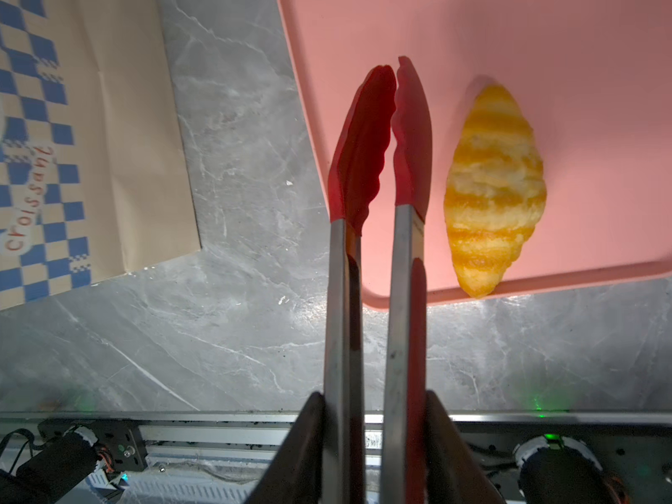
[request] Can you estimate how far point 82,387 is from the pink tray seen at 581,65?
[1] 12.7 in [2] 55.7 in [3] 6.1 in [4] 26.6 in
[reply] 4
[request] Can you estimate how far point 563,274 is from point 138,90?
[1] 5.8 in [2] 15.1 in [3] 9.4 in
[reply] 2
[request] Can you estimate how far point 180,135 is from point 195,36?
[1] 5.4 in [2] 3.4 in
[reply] 2
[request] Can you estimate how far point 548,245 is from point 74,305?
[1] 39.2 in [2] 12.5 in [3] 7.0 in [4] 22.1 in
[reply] 4
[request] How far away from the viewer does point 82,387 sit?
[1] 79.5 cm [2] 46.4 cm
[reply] 2
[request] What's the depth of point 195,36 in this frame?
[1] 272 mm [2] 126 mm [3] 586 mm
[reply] 1
